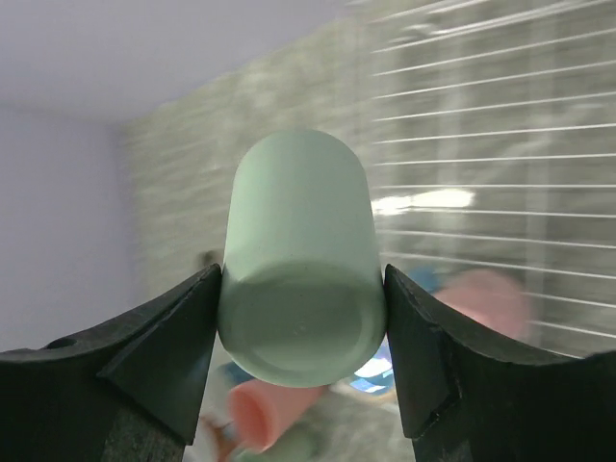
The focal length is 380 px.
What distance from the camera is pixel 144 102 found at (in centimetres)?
77.1

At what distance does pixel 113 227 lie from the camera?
85.1cm

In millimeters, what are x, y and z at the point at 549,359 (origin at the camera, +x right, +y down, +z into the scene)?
(40, 22, 64)

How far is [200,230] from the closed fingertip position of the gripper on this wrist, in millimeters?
624

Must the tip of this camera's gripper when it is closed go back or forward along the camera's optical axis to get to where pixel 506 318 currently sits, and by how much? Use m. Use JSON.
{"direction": "forward", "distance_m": 0.170}

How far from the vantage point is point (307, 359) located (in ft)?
0.45

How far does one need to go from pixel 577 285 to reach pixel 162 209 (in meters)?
0.74

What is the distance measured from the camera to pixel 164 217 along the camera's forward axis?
0.81 meters

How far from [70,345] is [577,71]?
18.08 inches

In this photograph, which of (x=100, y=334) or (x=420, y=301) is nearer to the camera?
(x=100, y=334)

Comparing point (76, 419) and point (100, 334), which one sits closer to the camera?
point (76, 419)

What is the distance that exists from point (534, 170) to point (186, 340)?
15.84 inches

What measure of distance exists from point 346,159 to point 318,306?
7.3 cm

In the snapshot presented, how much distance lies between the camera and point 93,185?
0.82 metres

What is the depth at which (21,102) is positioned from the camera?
2.326 ft

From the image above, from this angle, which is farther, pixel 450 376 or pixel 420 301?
pixel 420 301

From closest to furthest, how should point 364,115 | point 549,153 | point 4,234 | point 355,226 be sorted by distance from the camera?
point 355,226 < point 549,153 < point 364,115 < point 4,234

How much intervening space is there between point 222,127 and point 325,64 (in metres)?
0.23

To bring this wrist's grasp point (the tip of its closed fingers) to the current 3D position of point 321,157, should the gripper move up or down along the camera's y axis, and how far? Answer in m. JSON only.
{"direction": "up", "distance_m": 0.049}

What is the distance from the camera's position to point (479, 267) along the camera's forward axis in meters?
0.43

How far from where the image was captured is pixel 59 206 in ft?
2.52

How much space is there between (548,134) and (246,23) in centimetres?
40.6

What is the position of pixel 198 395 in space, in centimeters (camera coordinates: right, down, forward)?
(-3.7, 5.4, 12.1)

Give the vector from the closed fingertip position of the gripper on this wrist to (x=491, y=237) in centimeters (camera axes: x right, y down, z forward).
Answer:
(20.4, -0.9, 27.5)

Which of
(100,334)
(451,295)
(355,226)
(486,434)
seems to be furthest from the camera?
(451,295)

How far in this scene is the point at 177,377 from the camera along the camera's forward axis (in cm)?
10.3

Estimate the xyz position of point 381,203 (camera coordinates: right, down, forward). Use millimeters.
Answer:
(88, -34, 502)
